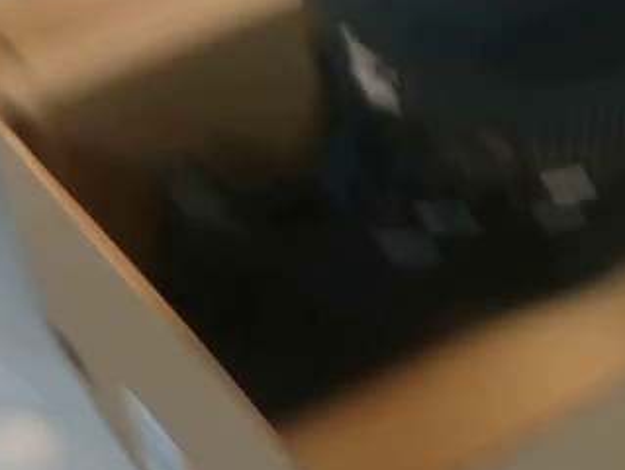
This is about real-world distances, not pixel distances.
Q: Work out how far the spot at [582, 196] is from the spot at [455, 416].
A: 103 millimeters
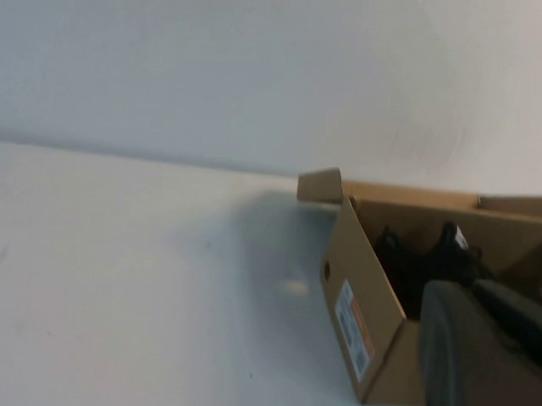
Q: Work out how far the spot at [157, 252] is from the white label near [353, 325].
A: 266 millimeters
